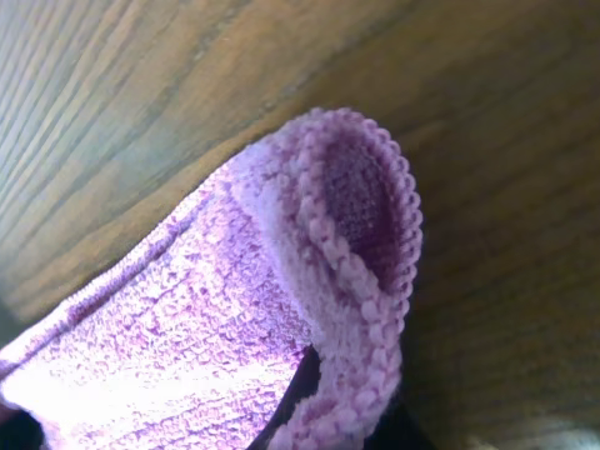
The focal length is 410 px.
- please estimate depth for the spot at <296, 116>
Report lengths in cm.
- around 9.6 cm
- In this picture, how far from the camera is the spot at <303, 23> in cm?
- around 9.0 cm
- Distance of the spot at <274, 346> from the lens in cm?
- around 10.9 cm
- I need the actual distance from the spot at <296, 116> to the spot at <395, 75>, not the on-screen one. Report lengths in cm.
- around 2.6 cm
